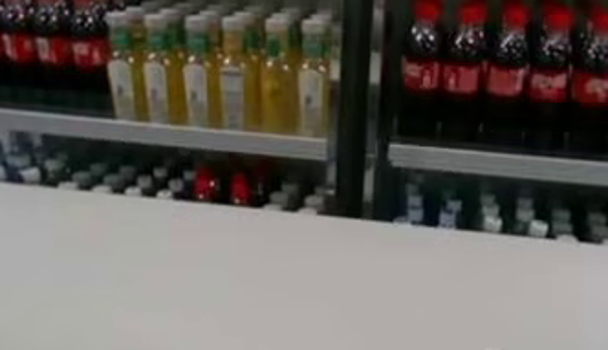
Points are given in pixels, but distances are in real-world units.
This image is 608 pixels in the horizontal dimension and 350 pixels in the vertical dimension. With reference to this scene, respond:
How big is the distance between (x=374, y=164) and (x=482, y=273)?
1.753 ft

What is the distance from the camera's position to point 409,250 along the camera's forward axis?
52.6 centimetres

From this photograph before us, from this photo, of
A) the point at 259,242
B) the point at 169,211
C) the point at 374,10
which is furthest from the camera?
the point at 374,10

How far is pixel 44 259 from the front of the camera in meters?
0.507

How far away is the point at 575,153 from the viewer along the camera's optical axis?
101.0 centimetres

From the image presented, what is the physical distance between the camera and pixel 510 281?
18.68 inches

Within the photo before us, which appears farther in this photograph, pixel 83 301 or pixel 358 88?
pixel 358 88

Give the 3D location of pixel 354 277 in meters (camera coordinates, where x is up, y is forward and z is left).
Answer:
(-0.082, 0.480, -0.040)

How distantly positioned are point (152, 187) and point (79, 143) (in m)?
0.280

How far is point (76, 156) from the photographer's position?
4.724 feet

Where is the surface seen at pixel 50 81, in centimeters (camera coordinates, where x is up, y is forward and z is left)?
(17.3, 121.9, 48.0)

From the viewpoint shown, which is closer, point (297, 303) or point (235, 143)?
point (297, 303)

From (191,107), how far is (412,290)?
780 millimetres

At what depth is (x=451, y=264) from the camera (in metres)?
0.501

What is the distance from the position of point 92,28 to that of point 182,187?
1.102ft

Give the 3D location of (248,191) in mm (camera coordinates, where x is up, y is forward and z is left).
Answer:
(-34, 1199, 107)

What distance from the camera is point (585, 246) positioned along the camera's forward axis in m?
0.533

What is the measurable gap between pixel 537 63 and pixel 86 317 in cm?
82.7

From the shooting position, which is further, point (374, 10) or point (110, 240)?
point (374, 10)

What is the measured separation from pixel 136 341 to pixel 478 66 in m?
0.795

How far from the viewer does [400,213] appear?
1.212 m

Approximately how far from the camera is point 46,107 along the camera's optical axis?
123.5cm

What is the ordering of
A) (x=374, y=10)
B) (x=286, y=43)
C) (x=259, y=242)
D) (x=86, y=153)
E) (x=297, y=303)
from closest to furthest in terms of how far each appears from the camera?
(x=297, y=303)
(x=259, y=242)
(x=374, y=10)
(x=286, y=43)
(x=86, y=153)
